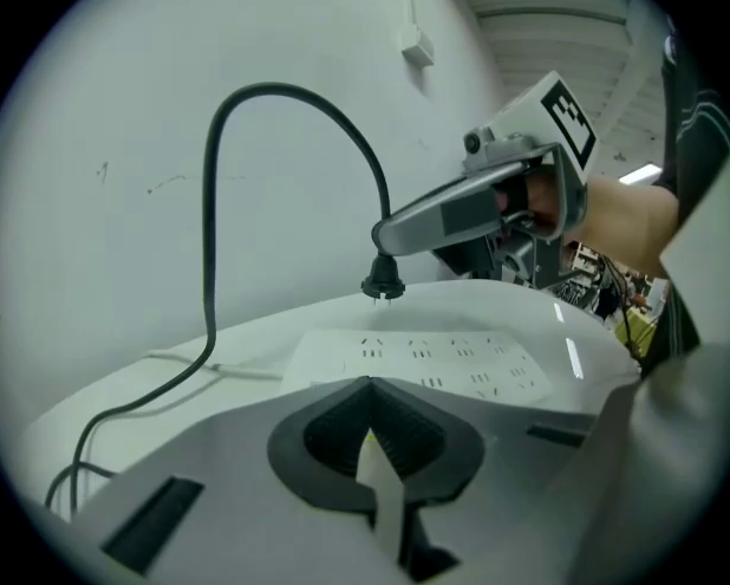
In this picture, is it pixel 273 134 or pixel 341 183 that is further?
pixel 341 183

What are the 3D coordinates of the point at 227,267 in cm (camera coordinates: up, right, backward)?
(3.1, -17.6, -19.6)

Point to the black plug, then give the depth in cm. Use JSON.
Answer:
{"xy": [383, 280], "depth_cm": 13.7}

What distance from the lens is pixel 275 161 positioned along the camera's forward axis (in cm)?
19.1

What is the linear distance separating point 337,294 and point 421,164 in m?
0.406

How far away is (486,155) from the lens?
0.108 m

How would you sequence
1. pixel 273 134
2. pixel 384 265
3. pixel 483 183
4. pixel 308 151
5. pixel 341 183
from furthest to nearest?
1. pixel 341 183
2. pixel 308 151
3. pixel 273 134
4. pixel 384 265
5. pixel 483 183

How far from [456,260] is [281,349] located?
8.19 inches

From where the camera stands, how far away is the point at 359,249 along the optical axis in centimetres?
35.1

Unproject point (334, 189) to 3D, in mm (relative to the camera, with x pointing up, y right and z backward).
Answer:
(170, -51, -269)

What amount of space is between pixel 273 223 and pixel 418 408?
0.258 m

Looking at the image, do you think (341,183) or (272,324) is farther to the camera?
(341,183)

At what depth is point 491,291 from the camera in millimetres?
347

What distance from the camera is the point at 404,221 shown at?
0.345 ft

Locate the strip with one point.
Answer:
(429,358)

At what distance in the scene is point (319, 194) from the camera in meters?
0.254

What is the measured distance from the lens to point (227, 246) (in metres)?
0.188

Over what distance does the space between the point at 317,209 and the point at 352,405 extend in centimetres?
26.7

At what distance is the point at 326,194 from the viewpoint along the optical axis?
0.262 m
